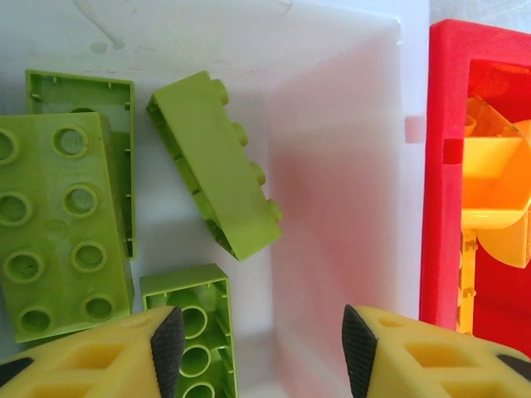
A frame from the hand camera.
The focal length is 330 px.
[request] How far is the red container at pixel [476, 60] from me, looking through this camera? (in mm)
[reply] I'd say 86 mm.
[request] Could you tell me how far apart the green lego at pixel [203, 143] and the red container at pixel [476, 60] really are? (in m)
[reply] Around 0.081 m.
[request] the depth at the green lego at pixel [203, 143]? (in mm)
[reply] Roughly 105 mm from the viewpoint.
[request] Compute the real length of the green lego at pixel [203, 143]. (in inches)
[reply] close to 2.5 in
